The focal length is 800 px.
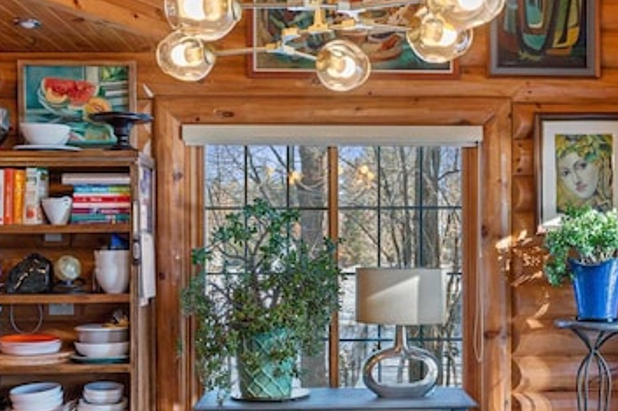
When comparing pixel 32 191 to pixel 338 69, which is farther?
pixel 32 191

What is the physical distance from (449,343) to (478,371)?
0.21 metres

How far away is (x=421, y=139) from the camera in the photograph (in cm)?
382

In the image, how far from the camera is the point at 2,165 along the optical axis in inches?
144

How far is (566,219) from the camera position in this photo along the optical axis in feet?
11.5

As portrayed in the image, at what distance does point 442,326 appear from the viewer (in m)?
4.00

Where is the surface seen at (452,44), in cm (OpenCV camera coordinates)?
(37, -41, 206)

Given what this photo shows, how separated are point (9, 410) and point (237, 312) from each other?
1.15 metres

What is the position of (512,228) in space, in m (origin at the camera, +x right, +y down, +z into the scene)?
(0.99, 0.11, 3.84)

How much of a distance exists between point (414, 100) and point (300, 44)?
0.61 m

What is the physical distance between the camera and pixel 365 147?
4032mm

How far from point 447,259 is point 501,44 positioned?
42.8 inches

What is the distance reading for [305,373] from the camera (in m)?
4.02

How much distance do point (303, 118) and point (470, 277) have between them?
1.15 meters

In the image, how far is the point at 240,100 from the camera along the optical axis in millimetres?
3871

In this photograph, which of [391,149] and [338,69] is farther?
[391,149]

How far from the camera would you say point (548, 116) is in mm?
3818

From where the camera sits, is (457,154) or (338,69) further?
(457,154)

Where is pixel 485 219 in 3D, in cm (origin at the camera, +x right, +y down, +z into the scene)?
(86, 7, 384)

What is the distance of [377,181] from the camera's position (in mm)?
4037

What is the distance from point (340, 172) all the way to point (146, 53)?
1.09 metres
